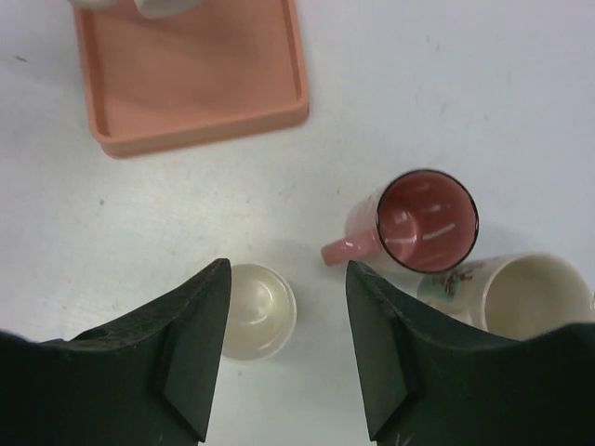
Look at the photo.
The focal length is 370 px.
Q: If the camera wanted to lean toward the pink mug at (x=423, y=224), which way would it lean, right or left?
A: right
Q: Nudging the decorated cream mug at (x=530, y=297) sideways with fingers on its right side in the camera's view: toward the gripper or away from the gripper?
A: toward the gripper
Q: If someone behind the camera can't find the decorated cream mug at (x=530, y=297), should I say check to the right or left of the pink mug at (x=423, y=224)?
A: right
